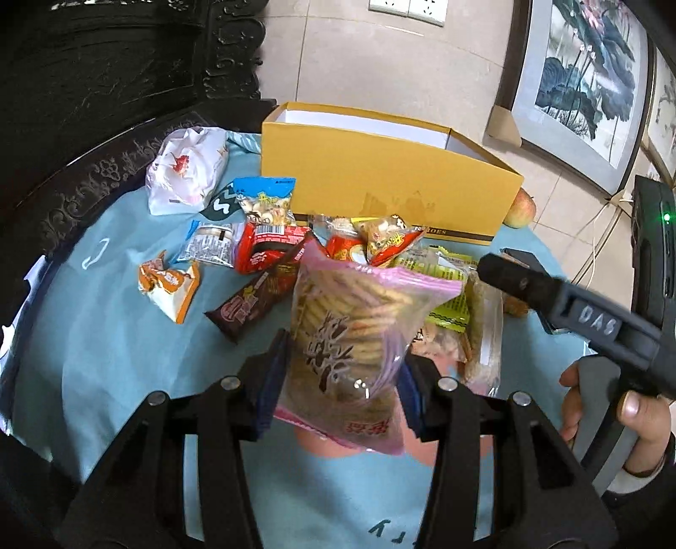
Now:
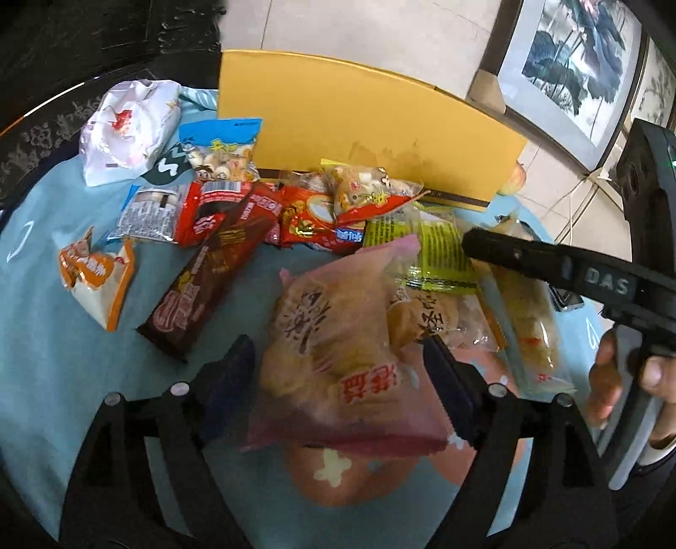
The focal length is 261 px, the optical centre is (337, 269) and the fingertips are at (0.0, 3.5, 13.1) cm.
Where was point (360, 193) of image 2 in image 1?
[381, 240]
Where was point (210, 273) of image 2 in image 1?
[266, 292]
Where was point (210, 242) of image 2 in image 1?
[269, 271]
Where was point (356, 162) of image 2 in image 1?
[371, 211]
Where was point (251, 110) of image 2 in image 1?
[287, 169]
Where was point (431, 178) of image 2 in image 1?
[436, 219]
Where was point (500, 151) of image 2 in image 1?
[498, 191]
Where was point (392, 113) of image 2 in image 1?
[397, 169]
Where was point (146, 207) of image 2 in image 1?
[208, 239]
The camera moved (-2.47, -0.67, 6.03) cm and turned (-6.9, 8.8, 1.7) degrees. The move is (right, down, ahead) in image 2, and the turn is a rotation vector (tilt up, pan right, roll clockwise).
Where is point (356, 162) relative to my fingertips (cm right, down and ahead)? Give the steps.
Match in image 1: (371, 211)
Lens distortion: small
With the camera's turn undone = (371, 211) rotated by (6.9, -8.8, -1.7) degrees = (329, 177)
Shift in x = 329 - 356 = -27 px
Pixels from centre = 329 - 337 = -8 px
Depth = (focal length * move right - pixels from centre * move ahead) / shift = (261 * (-2.47) - (-8) * 6.03) / (-27) = (-644.67 - (-48.24)) / (-27) = -596.43 / (-27) = 22.1 cm
Right of the camera ≈ 1.8 cm
Down from the camera ≈ -9.6 cm
From the fingertips = (right, down, depth) - fingertips = (1.8, -9.6, 22.1) - (0.0, 3.5, 13.1) = (1.8, -13.1, 9.0) cm
Would the fingertips close on that exact spot? no
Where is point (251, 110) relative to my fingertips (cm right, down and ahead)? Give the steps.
Match in image 1: (287, 169)
Lens distortion: too large to triangulate
Depth ≈ 16.4 cm
Right of the camera ≈ -6.6 cm
Down from the camera ≈ -12.2 cm
From the fingertips = (right, down, depth) - fingertips = (-6.6, -12.2, 16.4) - (0.0, 3.5, 13.1) = (-6.6, -15.7, 3.3) cm
Would the fingertips close on that exact spot? no
